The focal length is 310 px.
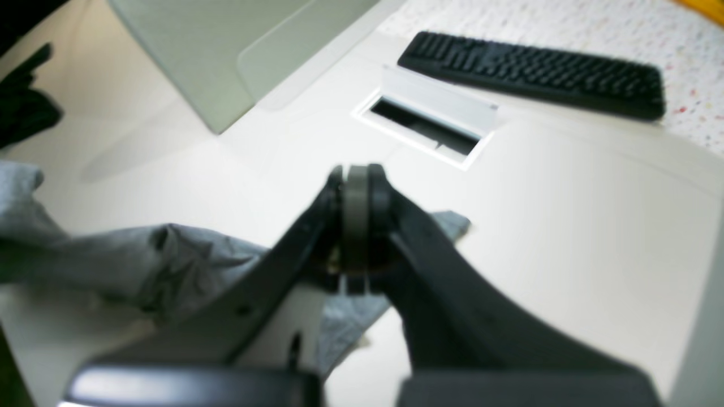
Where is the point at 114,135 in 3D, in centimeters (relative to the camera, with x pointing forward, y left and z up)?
(60.9, 49.2, 13.5)

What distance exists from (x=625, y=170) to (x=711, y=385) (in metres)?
0.279

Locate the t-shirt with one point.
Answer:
(170, 255)

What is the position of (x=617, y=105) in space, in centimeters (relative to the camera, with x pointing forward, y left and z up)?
(49.1, -40.7, 15.7)

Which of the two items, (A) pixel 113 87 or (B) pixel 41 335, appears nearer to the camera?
(B) pixel 41 335

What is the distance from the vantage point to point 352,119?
0.566 m

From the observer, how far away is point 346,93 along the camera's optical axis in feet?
1.973

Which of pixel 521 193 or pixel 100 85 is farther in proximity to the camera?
pixel 100 85

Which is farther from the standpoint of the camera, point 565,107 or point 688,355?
point 565,107

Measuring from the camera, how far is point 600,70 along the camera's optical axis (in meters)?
0.523

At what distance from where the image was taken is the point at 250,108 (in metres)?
0.612

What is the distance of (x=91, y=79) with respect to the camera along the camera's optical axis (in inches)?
28.00

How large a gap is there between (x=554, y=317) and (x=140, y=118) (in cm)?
79.3

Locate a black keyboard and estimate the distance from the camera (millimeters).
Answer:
(537, 74), 533 millimeters

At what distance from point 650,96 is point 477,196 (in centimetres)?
32.7

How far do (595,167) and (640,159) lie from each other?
0.067 metres

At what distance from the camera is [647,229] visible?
16.08 inches

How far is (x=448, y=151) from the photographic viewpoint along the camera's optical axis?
508 mm

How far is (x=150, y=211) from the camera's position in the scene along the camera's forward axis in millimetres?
512
